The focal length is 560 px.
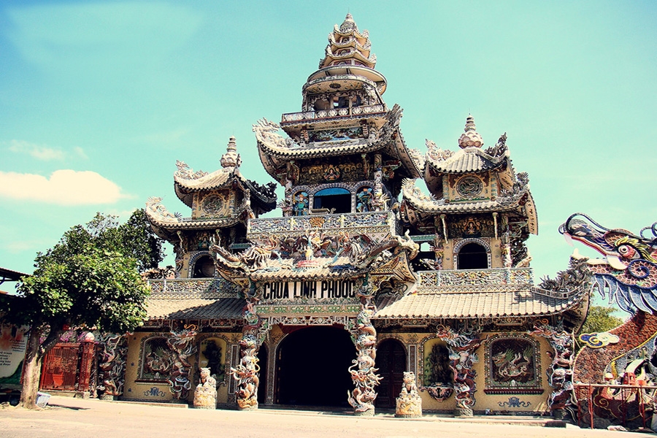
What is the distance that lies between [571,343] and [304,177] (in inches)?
447

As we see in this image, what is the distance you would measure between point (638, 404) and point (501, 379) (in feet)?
12.6

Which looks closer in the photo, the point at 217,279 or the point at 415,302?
the point at 415,302

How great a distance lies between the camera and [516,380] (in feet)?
52.2

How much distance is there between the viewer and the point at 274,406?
17.4 meters

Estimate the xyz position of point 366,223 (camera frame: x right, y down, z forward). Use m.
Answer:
(1.25, 0.15, 18.34)

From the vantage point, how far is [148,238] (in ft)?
91.6

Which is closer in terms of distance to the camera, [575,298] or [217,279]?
[575,298]

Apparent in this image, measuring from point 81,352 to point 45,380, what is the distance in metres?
1.88

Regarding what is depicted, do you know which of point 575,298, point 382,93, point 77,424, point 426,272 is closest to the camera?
point 77,424

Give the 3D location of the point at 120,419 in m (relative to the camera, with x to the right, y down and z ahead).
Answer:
(-4.43, 4.26, 11.98)

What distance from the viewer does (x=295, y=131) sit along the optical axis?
75.0 feet

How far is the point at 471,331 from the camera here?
1583 centimetres

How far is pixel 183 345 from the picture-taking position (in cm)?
1817

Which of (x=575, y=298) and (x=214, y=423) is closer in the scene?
(x=214, y=423)

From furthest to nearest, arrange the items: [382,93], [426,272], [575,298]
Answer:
[382,93] → [426,272] → [575,298]

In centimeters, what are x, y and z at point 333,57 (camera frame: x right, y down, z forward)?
(20, -697, 2428)

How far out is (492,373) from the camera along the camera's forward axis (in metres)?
16.2

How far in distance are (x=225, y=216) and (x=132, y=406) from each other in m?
8.62

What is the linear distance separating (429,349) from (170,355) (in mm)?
8712

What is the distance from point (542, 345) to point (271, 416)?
7.83 m

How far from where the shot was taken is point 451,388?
16.3 meters

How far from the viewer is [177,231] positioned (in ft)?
74.8
